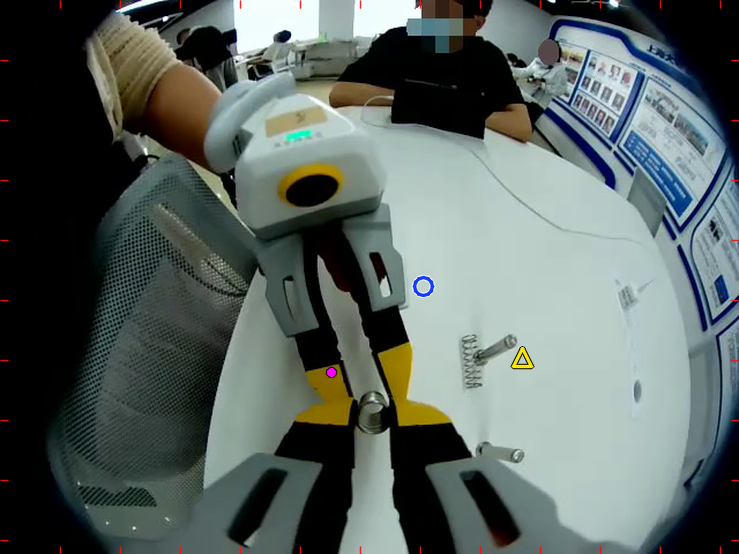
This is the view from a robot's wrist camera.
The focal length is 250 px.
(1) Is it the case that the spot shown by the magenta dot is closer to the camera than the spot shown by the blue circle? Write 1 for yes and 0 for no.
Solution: 1
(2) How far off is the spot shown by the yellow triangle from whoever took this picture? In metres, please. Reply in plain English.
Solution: Roughly 0.218 metres.
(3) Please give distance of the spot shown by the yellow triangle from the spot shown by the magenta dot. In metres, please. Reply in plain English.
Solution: 0.205 metres
